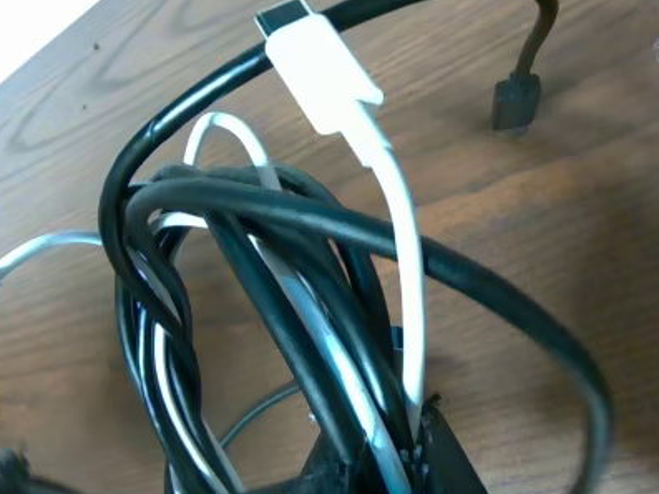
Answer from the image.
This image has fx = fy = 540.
- object width the black plug at [517, 93] (cm): 2
- the black plug at [517, 93] camera depth (cm): 22
